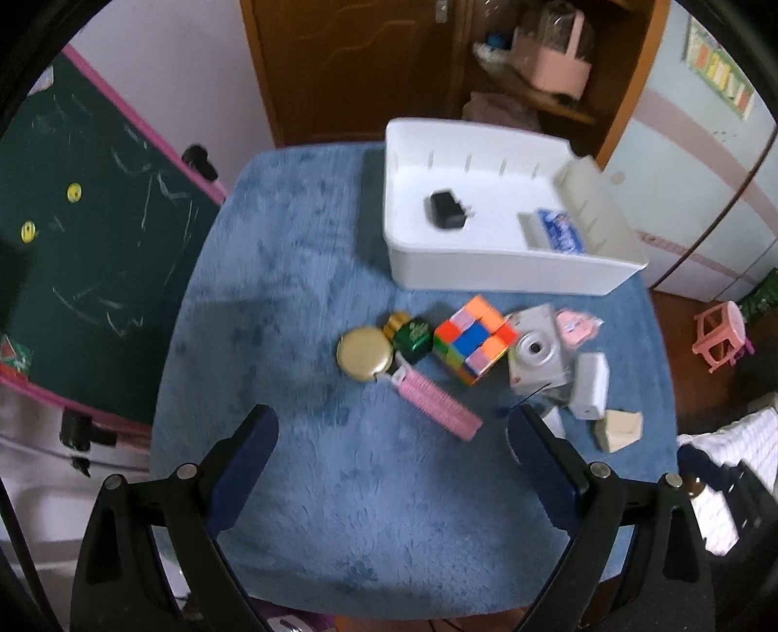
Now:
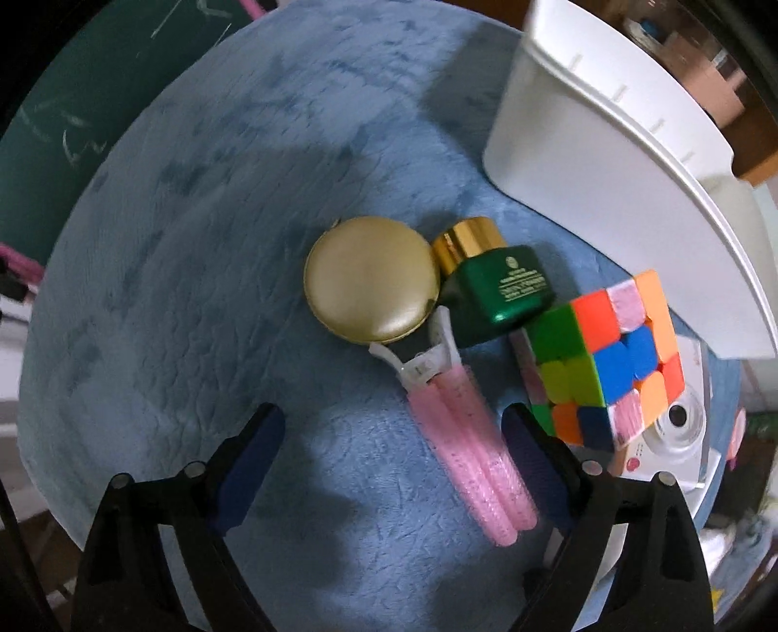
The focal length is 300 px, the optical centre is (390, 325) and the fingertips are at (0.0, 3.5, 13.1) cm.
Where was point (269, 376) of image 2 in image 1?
[338, 408]
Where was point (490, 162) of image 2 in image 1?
[396, 278]
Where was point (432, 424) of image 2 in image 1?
[412, 397]
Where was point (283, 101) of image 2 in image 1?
[283, 279]
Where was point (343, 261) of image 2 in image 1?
[352, 351]
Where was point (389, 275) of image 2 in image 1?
[371, 349]
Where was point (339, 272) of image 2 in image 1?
[352, 355]
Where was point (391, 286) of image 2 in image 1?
[374, 352]
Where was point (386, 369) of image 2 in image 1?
[385, 383]
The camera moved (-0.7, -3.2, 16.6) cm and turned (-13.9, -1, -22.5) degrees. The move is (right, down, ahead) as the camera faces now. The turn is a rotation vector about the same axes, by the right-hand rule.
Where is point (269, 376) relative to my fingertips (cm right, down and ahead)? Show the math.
Same point in image 1: (338, 408)
Lens distortion: small
Without the rotation = (338, 408) rotated by (13.9, 1, 22.5) degrees = (332, 311)
Shift in y = 311 - 376 = -65 px
Pixels from centre = 311 - 325 = -14 px
Depth = (focal length * move down - pixels from centre * move ahead) / shift = (300 * (-3.2) - (-14) * 16.6) / (-65) = (-960 - (-232.4)) / (-65) = -727.6 / (-65) = 11.2 cm
Right of the camera: about -4.8 cm
Down from the camera: about 2.0 cm
Offset = (right, down, depth) - fingertips = (-4.8, 2.0, 11.2) - (0.0, 3.5, 13.1) = (-4.8, -1.5, -1.9) cm
Between the fingers? no
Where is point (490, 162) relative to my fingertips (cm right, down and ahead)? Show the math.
Same point in image 1: (396, 278)
Lens distortion: too large to triangulate
Depth by eye: about 13.0 cm
Right of the camera: about 5.1 cm
Down from the camera: about -8.3 cm
Offset = (right, down, depth) - fingertips = (5.1, -8.3, 13.0) - (0.0, 3.5, 13.1) = (5.1, -11.8, -0.1) cm
Between the fingers? no
